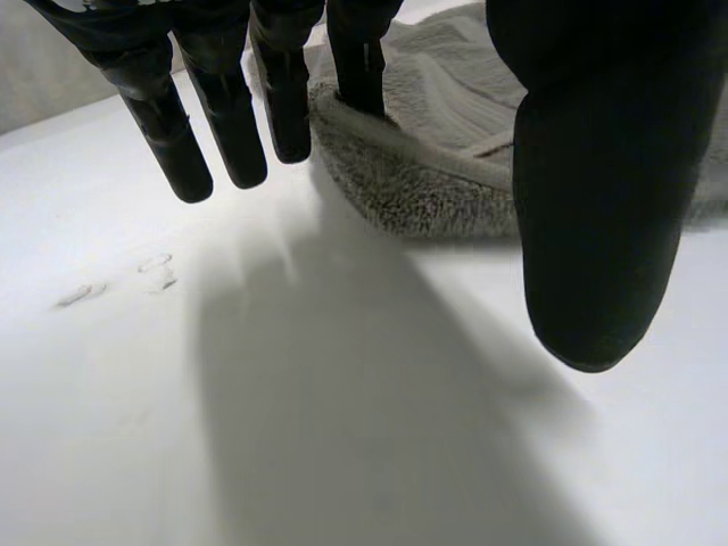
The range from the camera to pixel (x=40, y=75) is 24.7 inches.
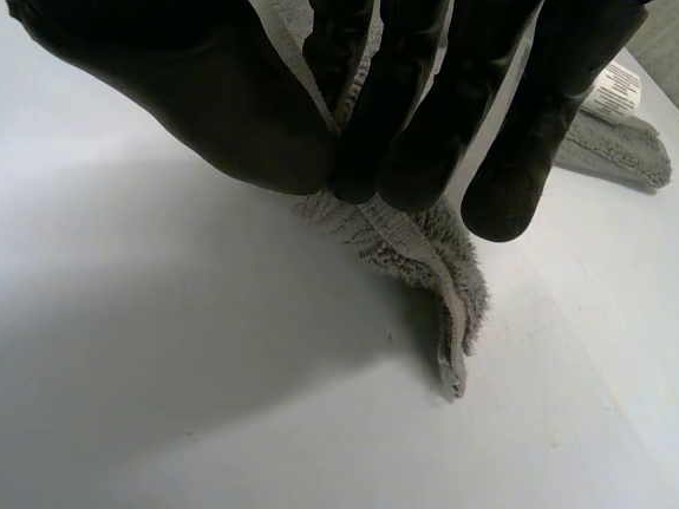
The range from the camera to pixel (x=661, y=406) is 8.2 inches.
